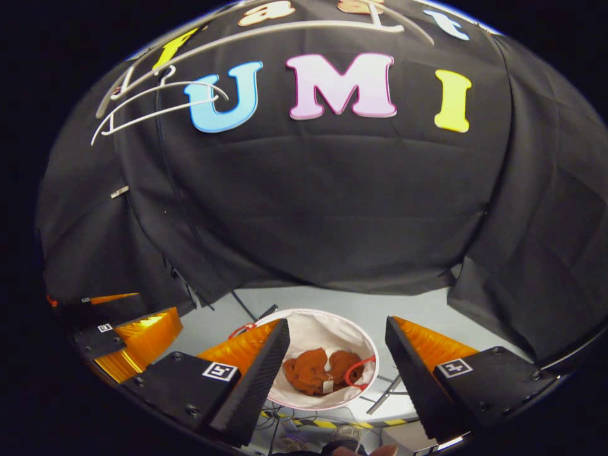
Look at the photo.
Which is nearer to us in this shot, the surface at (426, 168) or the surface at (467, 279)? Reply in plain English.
Depth-wise, of the surface at (426, 168) and the surface at (467, 279), the nearer is the surface at (426, 168).
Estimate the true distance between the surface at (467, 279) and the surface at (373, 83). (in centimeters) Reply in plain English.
The distance of the surface at (467, 279) from the surface at (373, 83) is about 121.7 centimetres.
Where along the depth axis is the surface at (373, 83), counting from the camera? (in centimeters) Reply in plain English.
From the lens, the surface at (373, 83) is about 45.9 centimetres away.
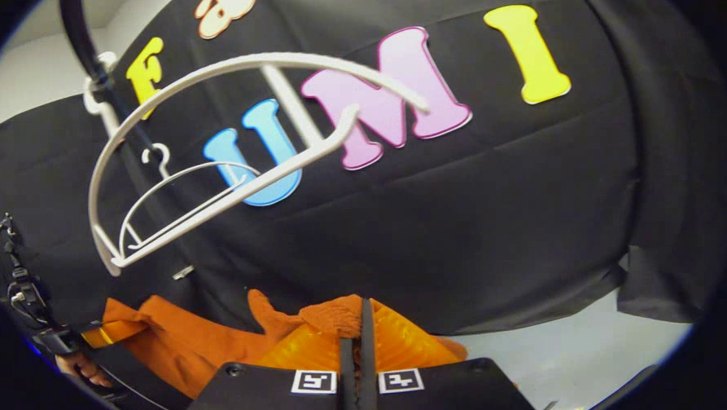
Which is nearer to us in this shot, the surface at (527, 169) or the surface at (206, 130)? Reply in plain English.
Depth-wise, of the surface at (527, 169) and the surface at (206, 130), the nearer is the surface at (527, 169).
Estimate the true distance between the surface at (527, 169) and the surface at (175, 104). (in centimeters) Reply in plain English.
The distance of the surface at (527, 169) from the surface at (175, 104) is about 112.4 centimetres.
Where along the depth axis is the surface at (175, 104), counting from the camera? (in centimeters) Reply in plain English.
From the lens, the surface at (175, 104) is about 67.4 centimetres away.
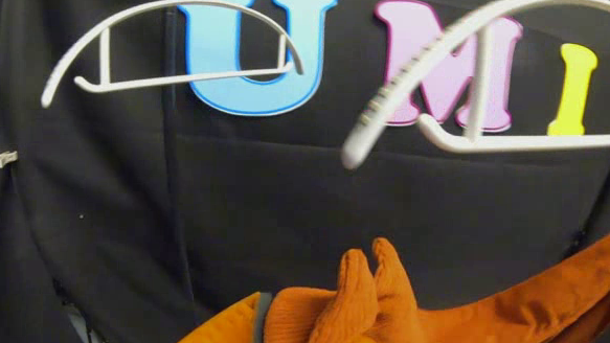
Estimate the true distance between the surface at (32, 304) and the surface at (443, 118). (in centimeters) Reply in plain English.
The distance of the surface at (32, 304) from the surface at (443, 118) is about 131.0 centimetres.
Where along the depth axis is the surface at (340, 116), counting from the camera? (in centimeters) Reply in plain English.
From the lens, the surface at (340, 116) is about 69.4 centimetres away.
